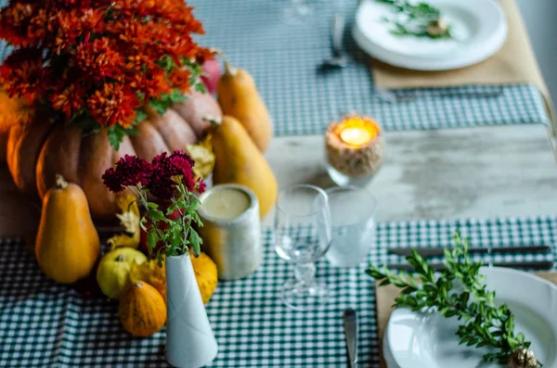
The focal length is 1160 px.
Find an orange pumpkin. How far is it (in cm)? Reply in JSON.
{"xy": [96, 149], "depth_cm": 149.8}
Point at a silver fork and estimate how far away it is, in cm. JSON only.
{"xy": [438, 95], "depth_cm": 179.7}
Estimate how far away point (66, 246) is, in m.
1.468
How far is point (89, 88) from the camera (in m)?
1.445
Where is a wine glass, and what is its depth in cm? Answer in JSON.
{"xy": [303, 242], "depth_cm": 150.6}
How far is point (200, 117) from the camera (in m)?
1.579
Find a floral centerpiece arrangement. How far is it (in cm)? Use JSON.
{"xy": [174, 246], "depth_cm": 128.7}
